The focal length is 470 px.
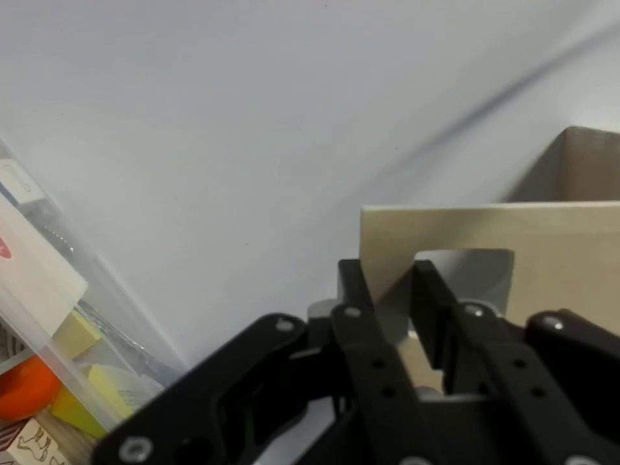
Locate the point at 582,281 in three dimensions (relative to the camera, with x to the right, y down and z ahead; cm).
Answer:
(9.3, 1.7, 16.4)

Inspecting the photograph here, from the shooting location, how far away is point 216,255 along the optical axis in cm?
30.3

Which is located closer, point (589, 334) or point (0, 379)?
point (589, 334)

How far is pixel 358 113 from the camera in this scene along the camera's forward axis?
0.28 metres

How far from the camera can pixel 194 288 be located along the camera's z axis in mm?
310

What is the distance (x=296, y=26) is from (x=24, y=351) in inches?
8.40

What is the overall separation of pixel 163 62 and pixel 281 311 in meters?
0.17

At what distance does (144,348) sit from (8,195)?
12.7cm

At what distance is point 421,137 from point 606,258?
140 mm

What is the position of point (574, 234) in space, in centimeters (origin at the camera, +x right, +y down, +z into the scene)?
(8.7, 0.1, 15.7)

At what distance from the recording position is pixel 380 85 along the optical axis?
0.885 ft

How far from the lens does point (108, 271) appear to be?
0.30 metres

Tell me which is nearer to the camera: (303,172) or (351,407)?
(351,407)

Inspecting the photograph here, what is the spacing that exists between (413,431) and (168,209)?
24.4 centimetres

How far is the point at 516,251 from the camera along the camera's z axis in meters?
0.16

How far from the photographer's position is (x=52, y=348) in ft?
0.66

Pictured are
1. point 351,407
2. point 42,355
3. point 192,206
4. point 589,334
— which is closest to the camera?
point 351,407

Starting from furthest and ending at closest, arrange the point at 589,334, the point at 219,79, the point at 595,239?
the point at 219,79, the point at 595,239, the point at 589,334

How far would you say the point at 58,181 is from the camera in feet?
0.94

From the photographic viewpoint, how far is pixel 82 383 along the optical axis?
0.667 feet

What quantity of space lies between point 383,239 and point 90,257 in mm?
216

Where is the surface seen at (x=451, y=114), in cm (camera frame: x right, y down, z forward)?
(8.2, -6.8, 27.5)

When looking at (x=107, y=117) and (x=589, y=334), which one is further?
(x=107, y=117)
